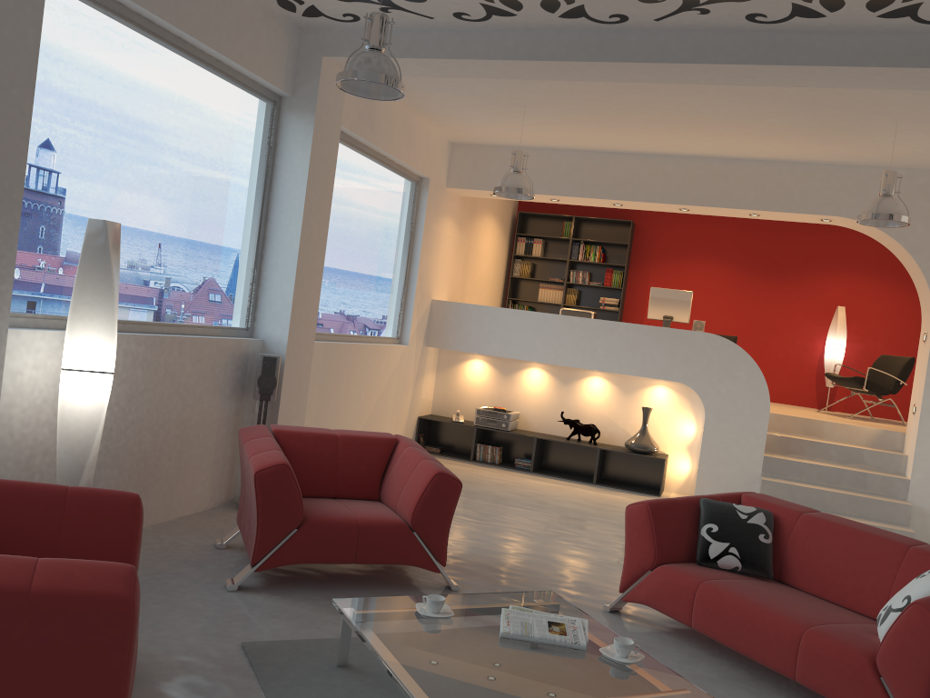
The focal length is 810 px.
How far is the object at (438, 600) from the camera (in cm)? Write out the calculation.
Edge pixels: (416, 609), (452, 609)
Real size ~ 15.0 cm
Size in the image = 452 - 416 = 36 px
Depth = focal length * real size / size in the image = 810 * 15.0 / 36 = 337.5 cm
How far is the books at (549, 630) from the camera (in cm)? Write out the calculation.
Edge pixels: (500, 620), (588, 633)
Real size ~ 36.5 cm
Size in the image = sqrt((588 - 500)**2 + (633 - 620)**2) = 89 px
Depth = focal length * real size / size in the image = 810 * 36.5 / 89 = 332.2 cm
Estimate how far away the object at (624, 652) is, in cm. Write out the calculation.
Edge pixels: (601, 646), (644, 655)
Real size ~ 17.2 cm
Size in the image = sqrt((644 - 601)**2 + (655 - 646)**2) = 44 px
Depth = focal length * real size / size in the image = 810 * 17.2 / 44 = 316.6 cm
